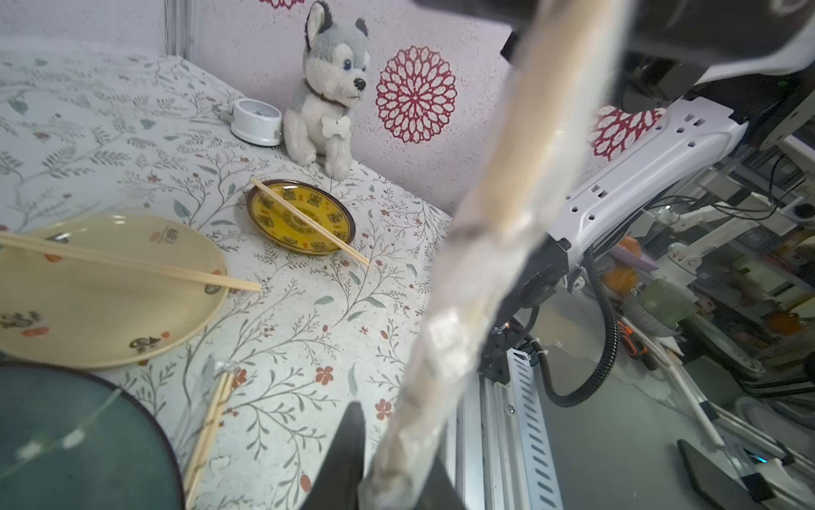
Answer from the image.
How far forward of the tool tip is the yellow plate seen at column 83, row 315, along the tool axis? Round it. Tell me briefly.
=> Roughly 11 centimeters ahead of the tips.
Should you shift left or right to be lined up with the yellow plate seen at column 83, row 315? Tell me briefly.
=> Left, I think.
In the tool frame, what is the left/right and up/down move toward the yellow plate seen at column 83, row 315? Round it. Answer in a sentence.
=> Shift 22 centimeters to the left and 5 centimeters down.
